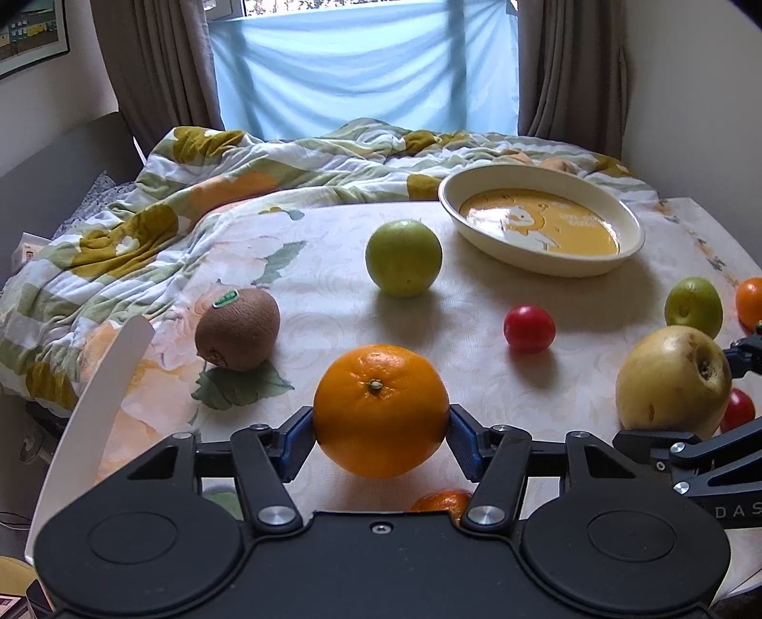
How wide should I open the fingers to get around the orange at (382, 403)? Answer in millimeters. 51 mm.
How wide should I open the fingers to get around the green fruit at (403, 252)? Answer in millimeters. 52 mm.
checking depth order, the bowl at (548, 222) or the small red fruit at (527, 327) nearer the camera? The small red fruit.
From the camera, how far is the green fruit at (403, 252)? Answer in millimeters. 226 mm.
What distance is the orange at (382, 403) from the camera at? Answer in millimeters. 123 mm.
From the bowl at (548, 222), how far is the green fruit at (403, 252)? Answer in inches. 7.0 in.
